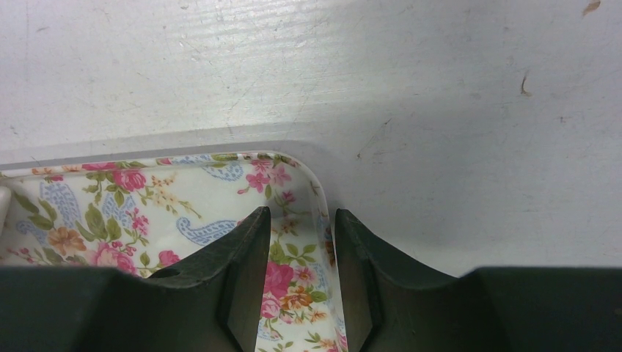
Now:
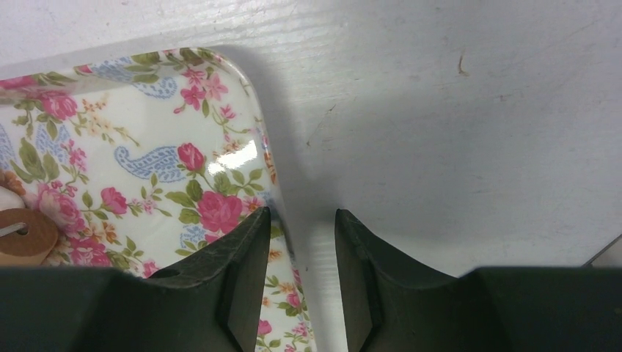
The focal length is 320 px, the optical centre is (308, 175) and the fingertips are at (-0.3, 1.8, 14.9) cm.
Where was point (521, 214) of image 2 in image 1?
[568, 235]
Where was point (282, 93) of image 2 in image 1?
[336, 105]
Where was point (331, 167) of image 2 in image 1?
[380, 180]
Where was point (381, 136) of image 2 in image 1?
[434, 151]
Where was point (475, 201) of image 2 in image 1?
[522, 220]
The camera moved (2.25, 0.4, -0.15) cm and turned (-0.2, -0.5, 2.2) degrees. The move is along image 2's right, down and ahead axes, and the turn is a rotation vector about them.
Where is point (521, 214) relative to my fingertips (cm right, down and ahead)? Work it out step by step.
Match in image 1: (568, 235)
Lens distortion: small
Corrected for the turn = (568, 235) rotated by (0.2, 0.5, -2.2) degrees = (575, 224)
Shift in x = 575 − 521 = 54 px
Pixels from centre = 575 − 308 = 267 px
Depth = (focal length × move right − pixels from centre × move ahead) / shift = (320 × 2.25 − 267 × (-0.15)) / 54 = (720 − (-40.05)) / 54 = 760.05 / 54 = 14.1 cm
Right of the camera = (x − centre x) × depth / focal length = (521 − 308) × 14.1 / 320 = 9.4 cm
Down from the camera = (y − centre y) × depth / focal length = (214 − 175) × 14.1 / 320 = 1.7 cm
From the fingertips = (right, down, depth) − fingertips = (9.4, 1.7, 14.1) − (-0.3, 1.8, 14.9) = (9.7, -0.1, -0.8) cm
Between the fingers? no
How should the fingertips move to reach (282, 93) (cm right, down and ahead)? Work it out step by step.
Match in image 1: (336, 105)
Lens distortion: small
Corrected for the turn = (336, 105) rotated by (0.2, 0.5, -2.2) degrees = (336, 103)
Shift in x = 336 − 282 = 54 px
Pixels from centre = 336 − 308 = 28 px
Depth = (focal length × move right − pixels from centre × move ahead) / shift = (320 × 2.25 − 28 × (-0.15)) / 54 = (720 − (-4.2)) / 54 = 724.2 / 54 = 13.4 cm
Right of the camera = (x − centre x) × depth / focal length = (282 − 308) × 13.4 / 320 = -1.1 cm
Down from the camera = (y − centre y) × depth / focal length = (93 − 175) × 13.4 / 320 = -3.4 cm
From the fingertips = (right, down, depth) − fingertips = (-1.1, -3.4, 13.4) − (-0.3, 1.8, 14.9) = (-0.8, -5.2, -1.5) cm
Between the fingers? no
